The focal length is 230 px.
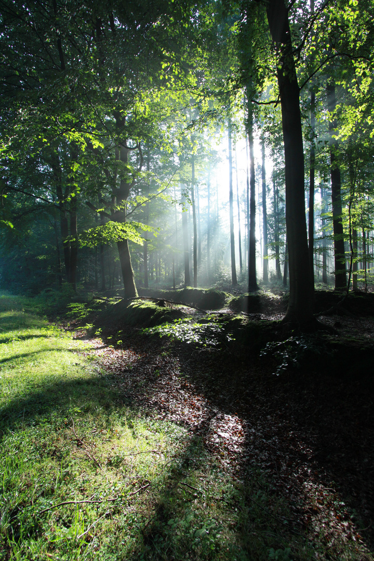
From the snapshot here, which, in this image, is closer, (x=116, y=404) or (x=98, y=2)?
(x=116, y=404)

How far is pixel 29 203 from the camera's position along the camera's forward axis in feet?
74.4

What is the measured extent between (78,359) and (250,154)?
15594mm

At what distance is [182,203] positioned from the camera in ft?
36.5

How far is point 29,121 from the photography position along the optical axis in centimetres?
739

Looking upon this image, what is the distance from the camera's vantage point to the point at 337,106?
7.50 m

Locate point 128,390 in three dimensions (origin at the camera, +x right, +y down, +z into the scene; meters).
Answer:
(-1.22, 2.29, 4.83)

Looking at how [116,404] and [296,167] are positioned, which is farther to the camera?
[296,167]

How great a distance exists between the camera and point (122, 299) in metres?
13.3

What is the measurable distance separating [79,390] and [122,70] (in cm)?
910

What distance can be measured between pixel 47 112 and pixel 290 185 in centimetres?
764

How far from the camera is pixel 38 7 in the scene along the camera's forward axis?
31.1ft

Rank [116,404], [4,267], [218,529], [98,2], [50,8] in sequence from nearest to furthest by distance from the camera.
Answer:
[218,529] → [116,404] → [98,2] → [50,8] → [4,267]

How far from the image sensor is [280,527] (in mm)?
2191

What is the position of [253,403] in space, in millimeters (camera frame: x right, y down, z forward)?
(1246, 2321, 4375)

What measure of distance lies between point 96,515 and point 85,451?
79 cm

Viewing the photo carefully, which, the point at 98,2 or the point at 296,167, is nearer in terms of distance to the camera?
the point at 296,167

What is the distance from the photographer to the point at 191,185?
23.1 meters

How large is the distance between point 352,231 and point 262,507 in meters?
14.1

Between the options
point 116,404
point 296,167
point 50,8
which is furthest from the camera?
point 50,8

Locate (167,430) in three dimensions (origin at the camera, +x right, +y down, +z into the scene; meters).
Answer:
(-0.30, 2.30, 3.56)

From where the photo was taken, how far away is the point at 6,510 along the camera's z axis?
1770 mm

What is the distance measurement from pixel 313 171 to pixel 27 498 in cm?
1505
